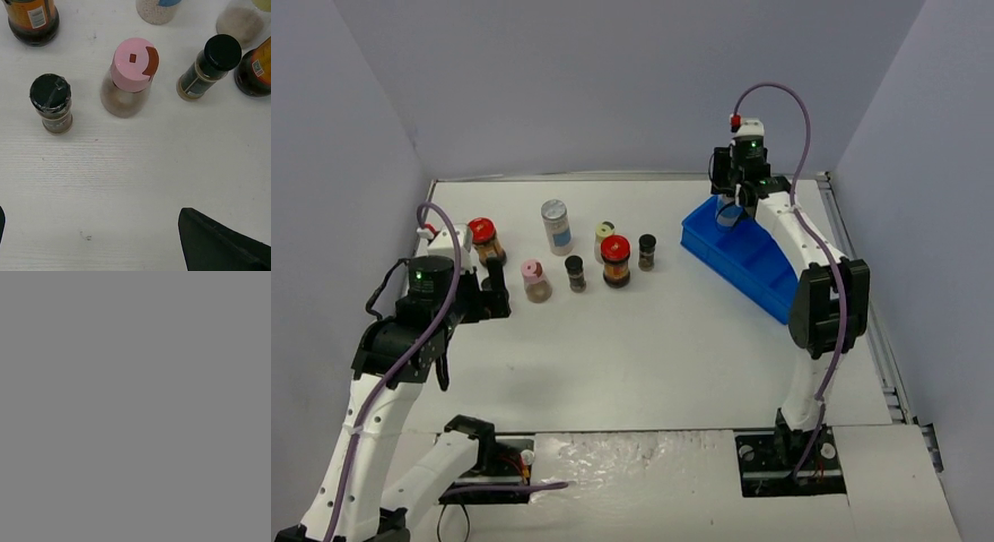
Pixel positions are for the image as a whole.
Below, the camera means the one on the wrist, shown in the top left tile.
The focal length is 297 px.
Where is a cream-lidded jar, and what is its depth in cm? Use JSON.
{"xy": [257, 6], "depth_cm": 34.1}
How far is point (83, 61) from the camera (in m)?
0.403
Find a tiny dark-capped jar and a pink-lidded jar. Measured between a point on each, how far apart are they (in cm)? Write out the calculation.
Tiny dark-capped jar: at (51, 102), depth ≈ 28.9 cm
Pink-lidded jar: at (128, 76), depth ≈ 29.5 cm
Offset across the image ≈ 8.1 cm
Depth offset = 29.5 - 28.9 = 0.6 cm
Total distance = sqrt(offset across the image^2 + depth offset^2) = sqrt(8.1^2 + 0.6^2) = 8.1 cm
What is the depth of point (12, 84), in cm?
39.4
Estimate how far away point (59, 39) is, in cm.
40.3
